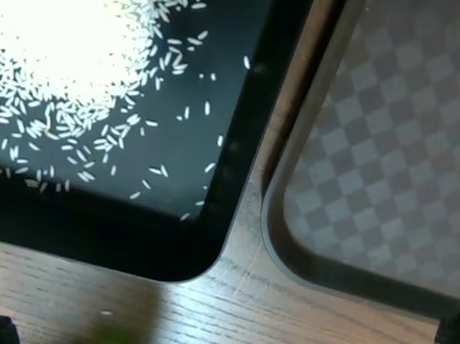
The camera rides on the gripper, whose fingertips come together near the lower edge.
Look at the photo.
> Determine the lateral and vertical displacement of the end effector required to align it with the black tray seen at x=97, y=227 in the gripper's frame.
6.7 cm left, 5.2 cm down
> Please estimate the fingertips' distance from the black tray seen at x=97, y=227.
~15.3 cm
